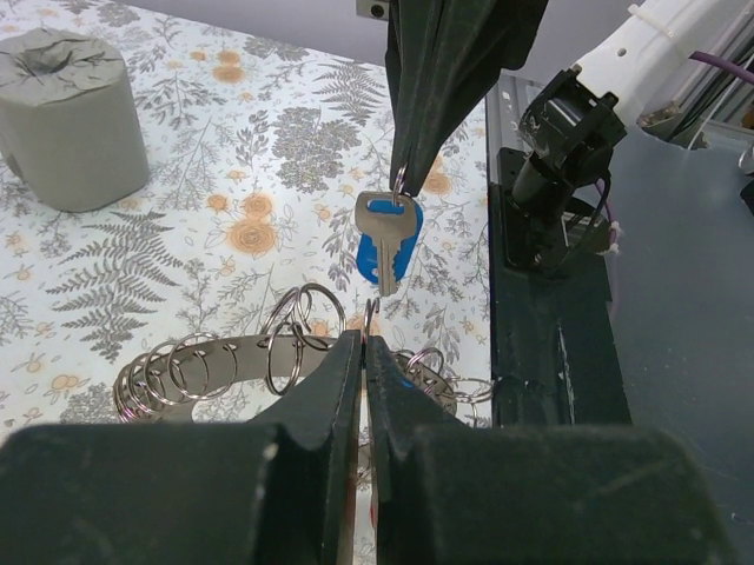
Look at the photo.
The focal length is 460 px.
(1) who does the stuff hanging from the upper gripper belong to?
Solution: can't tell from the photo, nothing in it shows who the owner is.
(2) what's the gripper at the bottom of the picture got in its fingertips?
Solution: it looks like it's pinching a thin piece of curved metal wire.
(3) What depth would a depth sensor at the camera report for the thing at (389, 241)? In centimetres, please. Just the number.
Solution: 18.4
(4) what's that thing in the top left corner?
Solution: a pale grey roll, like toilet paper
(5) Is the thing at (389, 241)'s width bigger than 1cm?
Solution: yes
